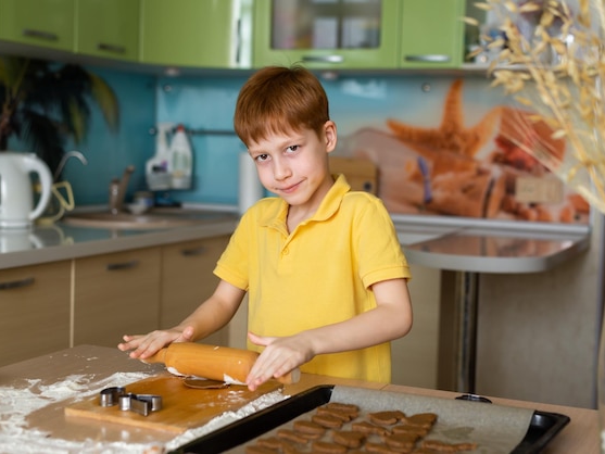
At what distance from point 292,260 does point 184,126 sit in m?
2.32

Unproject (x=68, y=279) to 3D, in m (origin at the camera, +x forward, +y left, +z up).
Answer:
(2.43, 0.62, -0.14)

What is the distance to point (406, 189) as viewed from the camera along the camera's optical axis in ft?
11.3

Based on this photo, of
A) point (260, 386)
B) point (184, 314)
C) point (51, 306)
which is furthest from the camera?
point (184, 314)

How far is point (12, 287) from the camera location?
2228 millimetres

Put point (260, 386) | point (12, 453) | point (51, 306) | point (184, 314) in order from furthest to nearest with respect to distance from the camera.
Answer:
point (184, 314), point (51, 306), point (260, 386), point (12, 453)

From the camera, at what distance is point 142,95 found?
146 inches

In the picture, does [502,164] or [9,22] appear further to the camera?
[502,164]

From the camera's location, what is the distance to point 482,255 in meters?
2.54

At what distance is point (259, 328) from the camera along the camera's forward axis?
1572 millimetres

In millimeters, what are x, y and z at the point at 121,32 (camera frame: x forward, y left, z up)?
(3153, 626, 672)

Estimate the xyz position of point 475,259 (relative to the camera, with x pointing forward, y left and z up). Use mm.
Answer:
(2511, -472, -88)

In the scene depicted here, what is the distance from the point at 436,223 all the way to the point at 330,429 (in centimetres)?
243

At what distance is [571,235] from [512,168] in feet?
1.04

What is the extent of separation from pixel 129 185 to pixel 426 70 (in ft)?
4.20

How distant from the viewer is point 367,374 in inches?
60.5

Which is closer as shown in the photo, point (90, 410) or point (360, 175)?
point (90, 410)

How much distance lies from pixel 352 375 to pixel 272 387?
0.95ft

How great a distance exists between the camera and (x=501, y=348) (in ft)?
10.8

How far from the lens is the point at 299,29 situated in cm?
329

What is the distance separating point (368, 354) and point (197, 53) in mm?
2055

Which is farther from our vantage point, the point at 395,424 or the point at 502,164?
the point at 502,164

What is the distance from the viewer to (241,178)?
3490 millimetres
